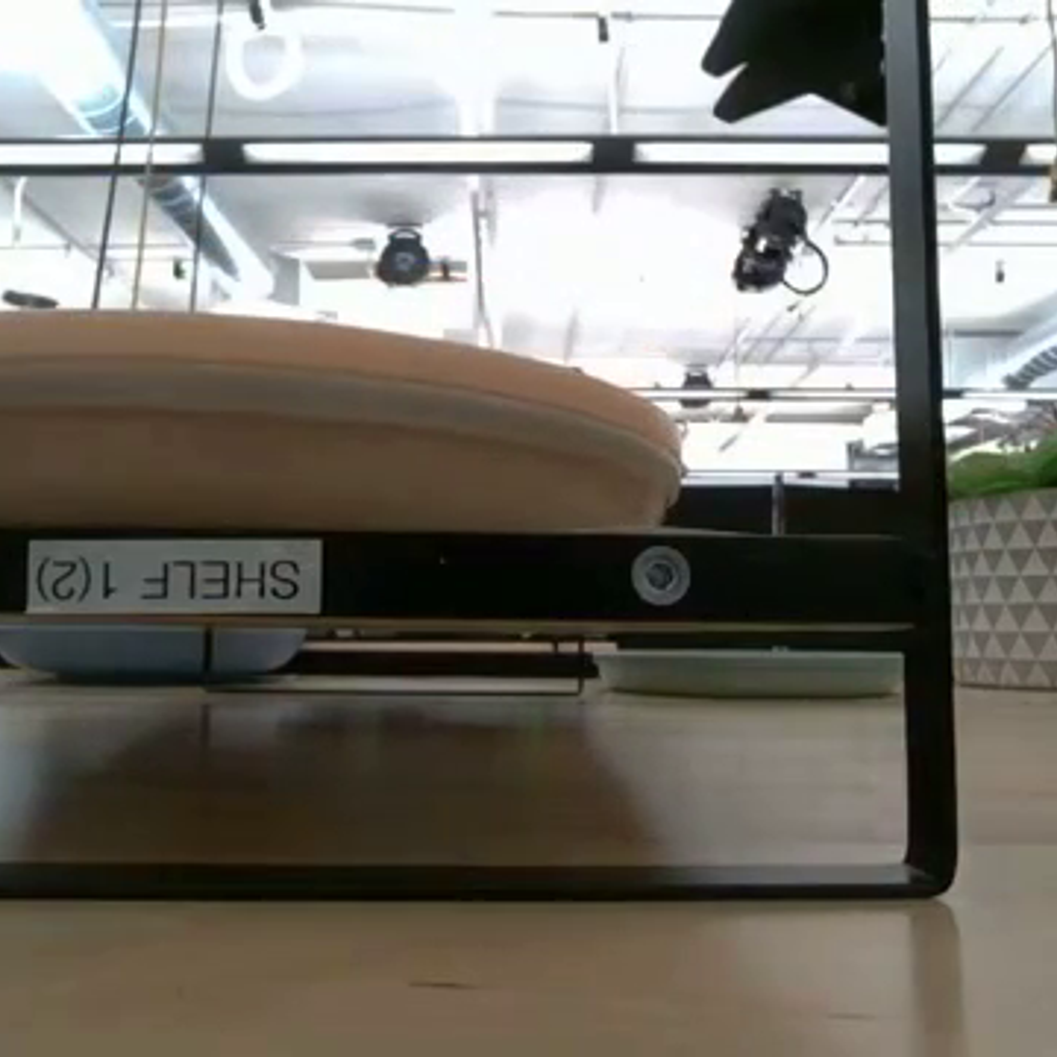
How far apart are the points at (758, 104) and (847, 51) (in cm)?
4.4
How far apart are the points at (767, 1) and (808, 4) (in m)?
0.017
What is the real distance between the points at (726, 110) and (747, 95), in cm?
1.1
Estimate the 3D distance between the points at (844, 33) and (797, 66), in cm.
2.6
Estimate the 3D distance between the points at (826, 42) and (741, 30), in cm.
5.7
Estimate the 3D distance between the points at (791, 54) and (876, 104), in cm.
8.1
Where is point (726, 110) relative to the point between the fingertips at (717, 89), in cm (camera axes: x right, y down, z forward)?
0.7, 0.4, 1.2
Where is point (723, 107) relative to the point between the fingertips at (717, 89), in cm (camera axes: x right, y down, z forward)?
0.6, 0.2, 1.3
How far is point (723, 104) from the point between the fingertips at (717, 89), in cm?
1.4
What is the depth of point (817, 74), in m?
0.434
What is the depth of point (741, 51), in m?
0.406
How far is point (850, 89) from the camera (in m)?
0.496
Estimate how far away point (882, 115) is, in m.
0.483
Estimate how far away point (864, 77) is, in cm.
45.3
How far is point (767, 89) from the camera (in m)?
0.435
